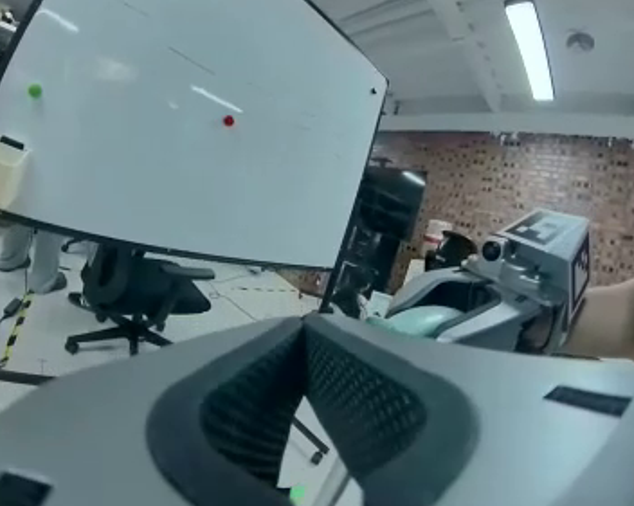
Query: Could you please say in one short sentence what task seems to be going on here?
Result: The gripper's fingers appear to be closed with nothing clearly held, so no specific task is evident.
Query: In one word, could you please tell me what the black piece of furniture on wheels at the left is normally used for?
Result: Sitting
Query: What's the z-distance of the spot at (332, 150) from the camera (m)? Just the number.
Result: 1.10
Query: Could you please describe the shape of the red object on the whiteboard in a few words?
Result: Small and round
